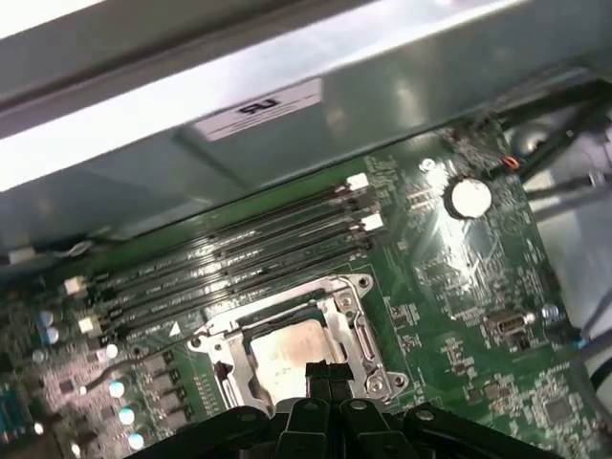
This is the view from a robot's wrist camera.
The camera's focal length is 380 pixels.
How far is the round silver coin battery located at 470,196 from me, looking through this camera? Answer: About 19.4 cm
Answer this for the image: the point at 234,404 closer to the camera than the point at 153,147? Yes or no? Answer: No
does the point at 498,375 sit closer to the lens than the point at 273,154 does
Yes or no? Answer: No
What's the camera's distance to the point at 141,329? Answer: About 20.1 cm
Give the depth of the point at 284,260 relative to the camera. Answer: About 20.0 cm
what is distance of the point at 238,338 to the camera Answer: About 19.5 cm
